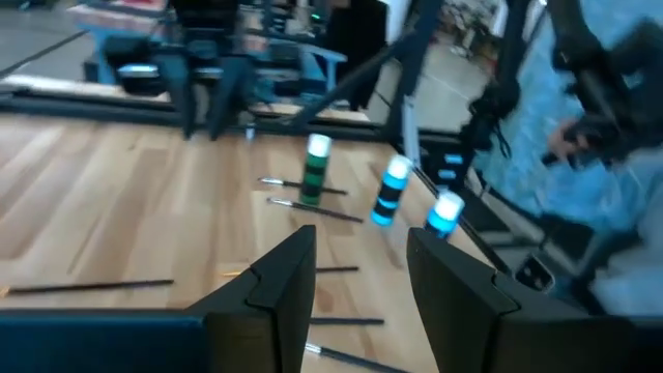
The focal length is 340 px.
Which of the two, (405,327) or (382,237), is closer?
(405,327)

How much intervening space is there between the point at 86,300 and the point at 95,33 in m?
1.491

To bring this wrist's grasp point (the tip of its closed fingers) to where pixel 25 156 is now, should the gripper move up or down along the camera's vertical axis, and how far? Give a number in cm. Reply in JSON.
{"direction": "up", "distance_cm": 6.3}

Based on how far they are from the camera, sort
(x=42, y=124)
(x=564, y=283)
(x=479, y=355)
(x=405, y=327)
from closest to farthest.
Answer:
(x=479, y=355) → (x=405, y=327) → (x=564, y=283) → (x=42, y=124)

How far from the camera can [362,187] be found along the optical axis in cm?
56.7

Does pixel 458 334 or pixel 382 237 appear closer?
pixel 458 334

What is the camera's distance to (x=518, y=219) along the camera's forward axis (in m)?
2.248

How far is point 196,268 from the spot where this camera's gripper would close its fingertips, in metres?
0.295

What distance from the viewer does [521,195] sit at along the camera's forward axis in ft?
7.301

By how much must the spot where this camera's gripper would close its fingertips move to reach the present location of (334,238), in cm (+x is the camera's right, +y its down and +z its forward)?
(-1.0, 4.6, 32.9)

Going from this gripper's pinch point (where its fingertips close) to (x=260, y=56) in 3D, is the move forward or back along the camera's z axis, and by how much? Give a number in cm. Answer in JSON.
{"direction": "forward", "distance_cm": 21.3}

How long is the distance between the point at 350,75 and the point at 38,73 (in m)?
3.162

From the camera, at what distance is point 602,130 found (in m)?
0.492

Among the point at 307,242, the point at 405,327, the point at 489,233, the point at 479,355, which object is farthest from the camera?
the point at 489,233

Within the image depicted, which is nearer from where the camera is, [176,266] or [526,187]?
[176,266]

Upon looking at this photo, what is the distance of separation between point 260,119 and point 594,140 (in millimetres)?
570

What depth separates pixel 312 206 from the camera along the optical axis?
48.6 centimetres

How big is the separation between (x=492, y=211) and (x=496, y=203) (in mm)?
69

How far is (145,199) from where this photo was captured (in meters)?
0.430

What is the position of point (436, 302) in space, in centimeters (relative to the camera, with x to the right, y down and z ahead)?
(2.5, 2.8, 8.3)

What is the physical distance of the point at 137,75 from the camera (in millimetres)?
322

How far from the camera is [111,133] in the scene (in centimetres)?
55.1

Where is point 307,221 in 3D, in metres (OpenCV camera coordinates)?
(-0.036, 0.044, 0.460)

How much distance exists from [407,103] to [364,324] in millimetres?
492

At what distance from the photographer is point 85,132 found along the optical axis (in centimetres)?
53.7

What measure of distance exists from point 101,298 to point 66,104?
0.442 m

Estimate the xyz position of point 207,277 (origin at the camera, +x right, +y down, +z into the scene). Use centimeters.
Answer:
(-13.0, 9.1, 34.6)
